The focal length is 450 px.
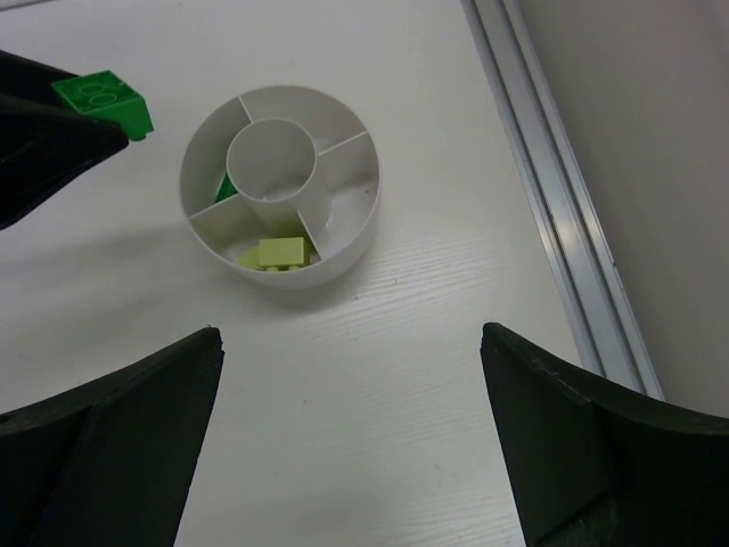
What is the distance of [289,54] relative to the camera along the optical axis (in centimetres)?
45.5

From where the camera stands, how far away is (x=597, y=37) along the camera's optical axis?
40.1cm

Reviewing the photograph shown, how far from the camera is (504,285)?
0.403 m

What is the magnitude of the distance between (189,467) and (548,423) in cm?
9.3

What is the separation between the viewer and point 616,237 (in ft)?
1.377

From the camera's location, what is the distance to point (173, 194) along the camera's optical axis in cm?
42.4

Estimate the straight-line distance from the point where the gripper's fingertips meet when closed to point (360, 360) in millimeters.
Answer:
247

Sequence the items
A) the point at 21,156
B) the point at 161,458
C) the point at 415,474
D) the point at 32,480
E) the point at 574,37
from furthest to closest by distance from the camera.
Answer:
the point at 574,37
the point at 415,474
the point at 21,156
the point at 161,458
the point at 32,480

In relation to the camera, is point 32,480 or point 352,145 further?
point 352,145

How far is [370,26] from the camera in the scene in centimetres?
46.1

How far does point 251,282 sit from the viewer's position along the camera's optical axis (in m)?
0.405

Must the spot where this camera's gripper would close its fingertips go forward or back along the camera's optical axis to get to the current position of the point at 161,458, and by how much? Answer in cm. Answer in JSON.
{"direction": "back", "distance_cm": 4.5}

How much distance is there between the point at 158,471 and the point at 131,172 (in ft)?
1.307

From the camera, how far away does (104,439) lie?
82 mm

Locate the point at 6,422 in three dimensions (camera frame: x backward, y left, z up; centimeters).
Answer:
(-7.5, 6.1, -2.4)

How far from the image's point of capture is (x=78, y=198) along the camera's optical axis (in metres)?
0.424

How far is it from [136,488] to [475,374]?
329 mm

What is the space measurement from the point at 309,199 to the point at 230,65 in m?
0.236

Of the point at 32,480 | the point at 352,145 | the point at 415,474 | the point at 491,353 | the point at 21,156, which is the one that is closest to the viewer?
the point at 32,480

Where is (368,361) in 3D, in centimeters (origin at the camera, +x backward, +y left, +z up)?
(-39.0, -0.1, -7.3)

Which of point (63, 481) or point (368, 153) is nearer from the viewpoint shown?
point (63, 481)

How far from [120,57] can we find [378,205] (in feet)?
1.112

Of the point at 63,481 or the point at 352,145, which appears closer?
the point at 63,481

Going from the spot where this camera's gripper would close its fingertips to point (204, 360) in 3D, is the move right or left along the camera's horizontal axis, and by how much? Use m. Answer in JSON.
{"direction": "left", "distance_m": 0.043}

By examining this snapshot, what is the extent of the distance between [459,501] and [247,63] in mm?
454

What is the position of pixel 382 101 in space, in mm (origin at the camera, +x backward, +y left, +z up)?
(-442, -15, 172)

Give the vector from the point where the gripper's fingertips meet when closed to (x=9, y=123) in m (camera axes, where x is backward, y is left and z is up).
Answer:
(-0.040, 0.147, 0.084)
